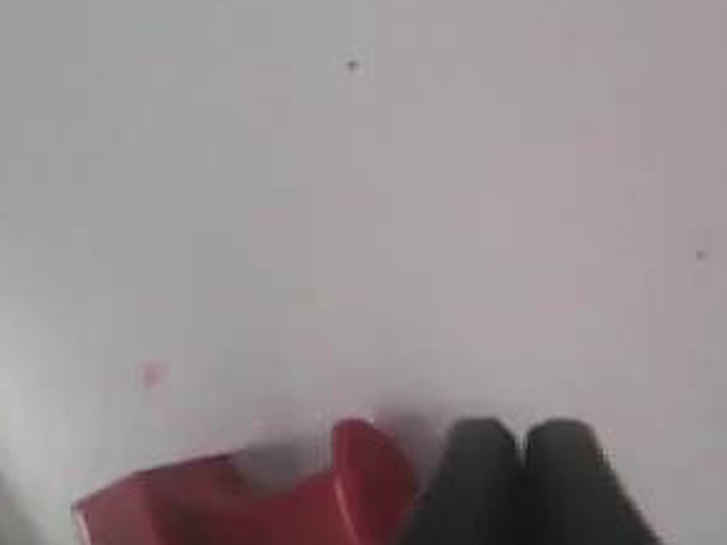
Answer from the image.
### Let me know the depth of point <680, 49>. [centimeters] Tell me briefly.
Point <680, 49> sits 15.8 cm from the camera.

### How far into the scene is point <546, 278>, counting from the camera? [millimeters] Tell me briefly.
The range from the camera to point <546, 278> is 172 mm.

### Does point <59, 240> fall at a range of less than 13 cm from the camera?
No

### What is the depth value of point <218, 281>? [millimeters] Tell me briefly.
Point <218, 281> is at a depth of 210 mm.

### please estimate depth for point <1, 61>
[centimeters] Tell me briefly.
From the lens, point <1, 61> is about 24.3 cm away.

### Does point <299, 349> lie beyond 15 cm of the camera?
Yes

